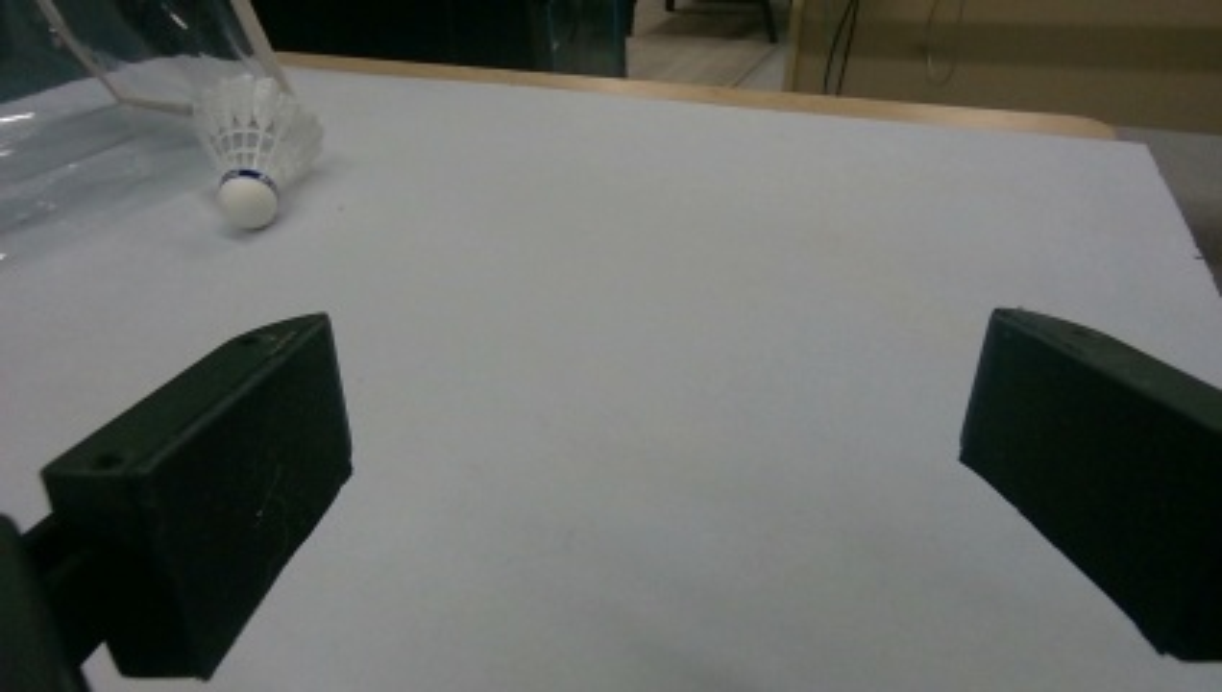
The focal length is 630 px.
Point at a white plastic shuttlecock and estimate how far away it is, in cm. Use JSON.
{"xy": [260, 134], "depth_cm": 32.6}
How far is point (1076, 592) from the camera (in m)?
0.146
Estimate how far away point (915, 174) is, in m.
0.320
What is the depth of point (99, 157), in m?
0.409
